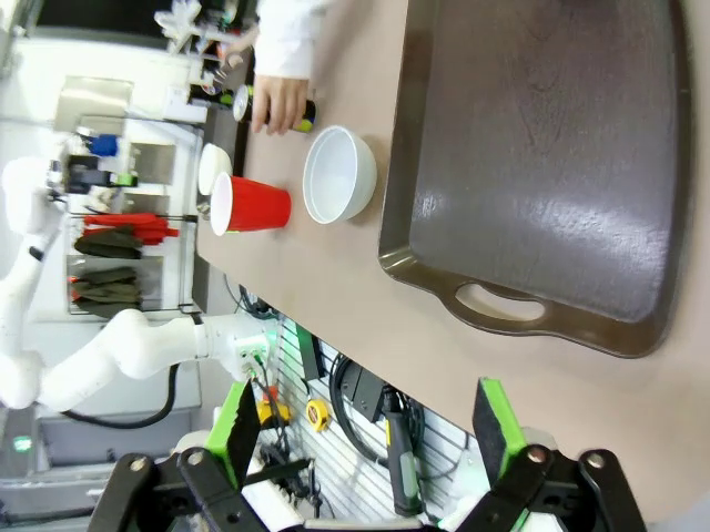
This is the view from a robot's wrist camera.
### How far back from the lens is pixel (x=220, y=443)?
10.0 centimeters

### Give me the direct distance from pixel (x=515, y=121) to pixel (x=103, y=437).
498.6 centimeters

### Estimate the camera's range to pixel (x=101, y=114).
290.7 centimeters

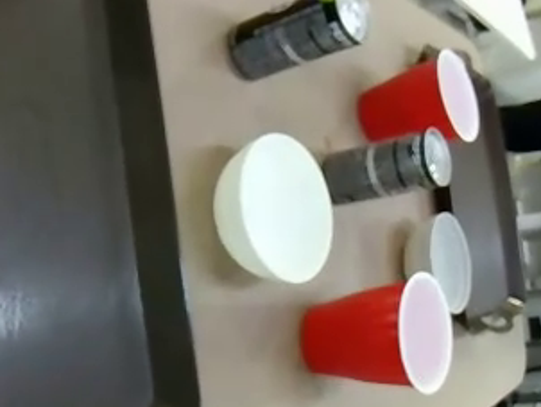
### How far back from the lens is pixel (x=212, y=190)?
56.4 centimeters

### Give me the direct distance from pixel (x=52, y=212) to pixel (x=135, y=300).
9.5 centimeters

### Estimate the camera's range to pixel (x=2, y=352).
35.6 centimeters

